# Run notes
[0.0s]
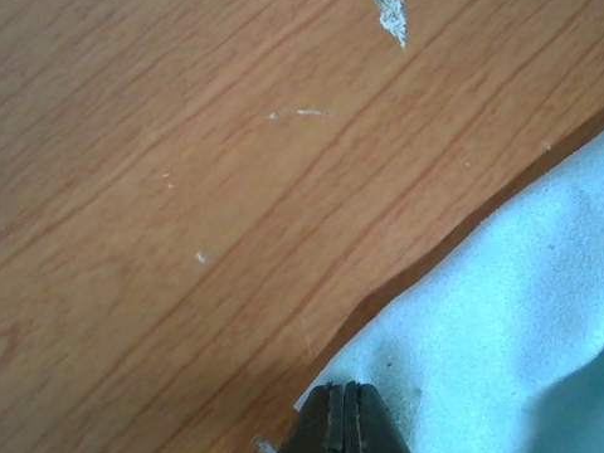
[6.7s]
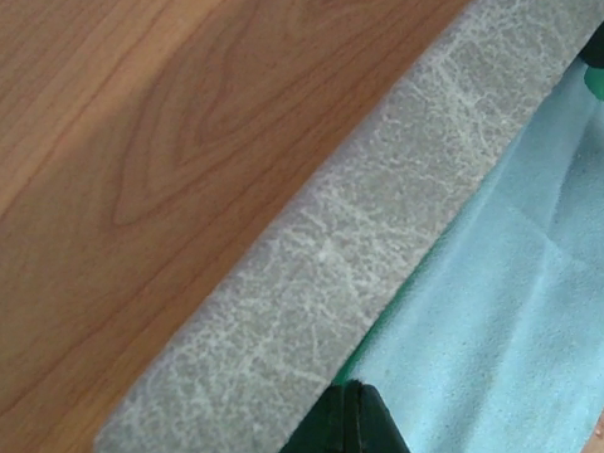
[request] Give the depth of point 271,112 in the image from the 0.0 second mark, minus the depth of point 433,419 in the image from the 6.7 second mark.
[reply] -2.2 cm
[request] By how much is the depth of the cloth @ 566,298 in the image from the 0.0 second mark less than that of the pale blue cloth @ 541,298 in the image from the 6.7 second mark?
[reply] 3.8 cm
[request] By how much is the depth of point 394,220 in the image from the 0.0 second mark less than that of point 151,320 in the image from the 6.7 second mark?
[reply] 3.4 cm
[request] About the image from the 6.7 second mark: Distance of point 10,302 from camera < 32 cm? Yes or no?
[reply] yes
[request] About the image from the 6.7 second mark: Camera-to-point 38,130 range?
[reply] 14.8 cm
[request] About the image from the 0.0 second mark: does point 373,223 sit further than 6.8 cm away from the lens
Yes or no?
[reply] yes
